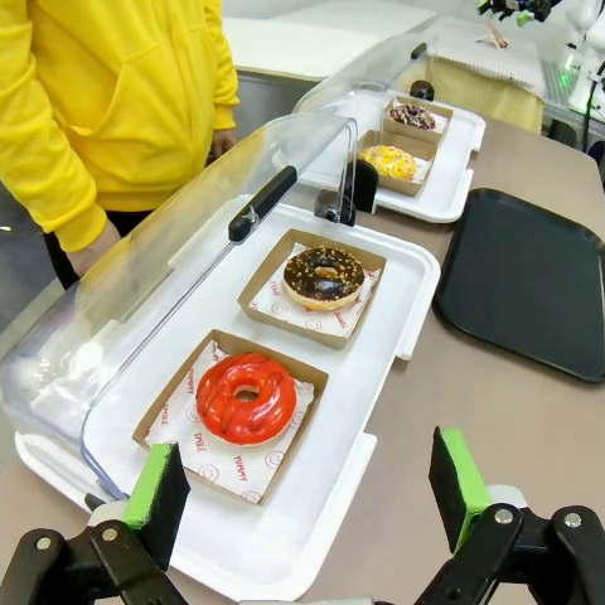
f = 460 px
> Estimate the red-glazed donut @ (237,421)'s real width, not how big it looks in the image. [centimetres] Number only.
8.9
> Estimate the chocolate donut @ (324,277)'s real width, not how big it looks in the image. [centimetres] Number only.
9.2
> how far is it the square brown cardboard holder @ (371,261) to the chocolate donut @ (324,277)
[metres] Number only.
0.074
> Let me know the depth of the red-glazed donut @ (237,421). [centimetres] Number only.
38.9
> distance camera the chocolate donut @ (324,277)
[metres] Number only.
0.522
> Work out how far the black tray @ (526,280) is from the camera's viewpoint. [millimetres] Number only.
567
